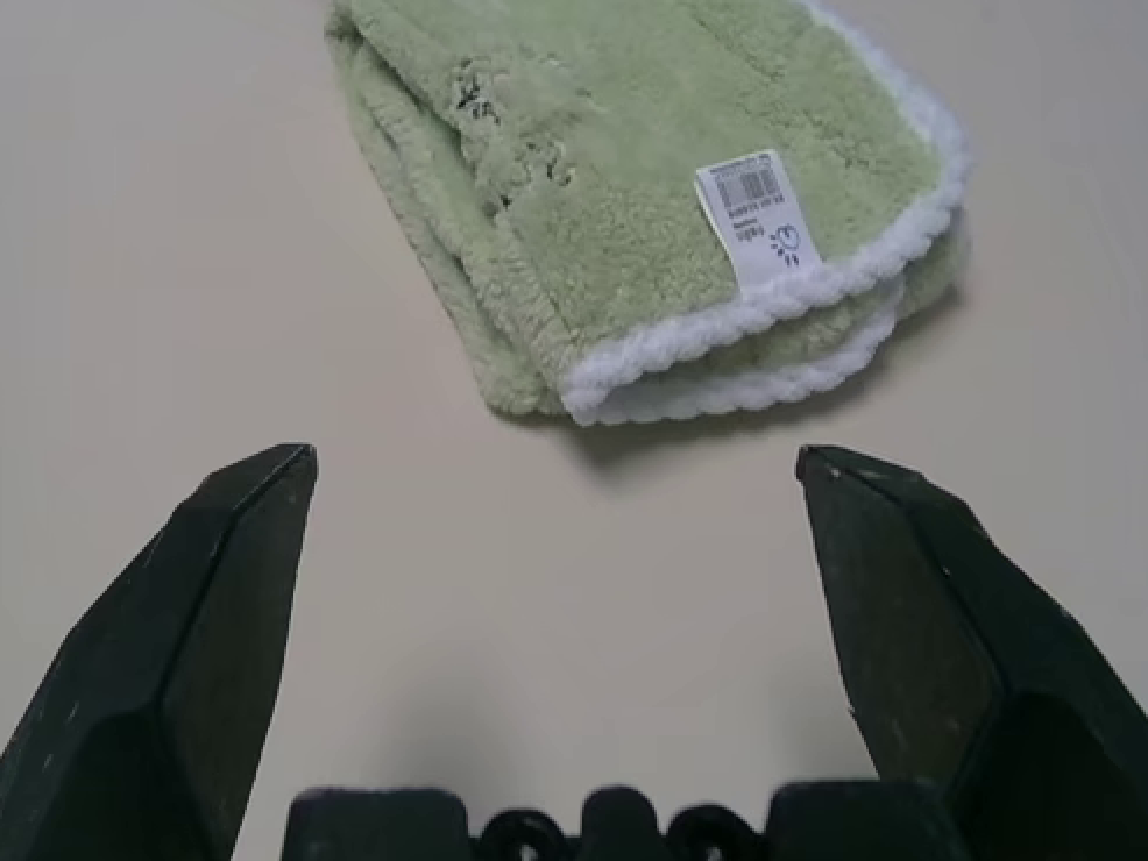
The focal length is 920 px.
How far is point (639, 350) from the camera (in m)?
0.200
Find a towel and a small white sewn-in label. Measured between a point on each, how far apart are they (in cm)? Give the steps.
Towel: at (674, 196), depth ≈ 21.4 cm
Small white sewn-in label: at (753, 208), depth ≈ 21.4 cm
Difference in the image plane ≈ 1.9 cm
Depth difference = 21.4 − 21.4 = 0.0 cm
Total distance = √(difference in the image plane² + depth difference²) = √(1.9² + 0.0²) = 1.9 cm
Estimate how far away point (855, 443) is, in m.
0.222
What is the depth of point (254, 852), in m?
0.164
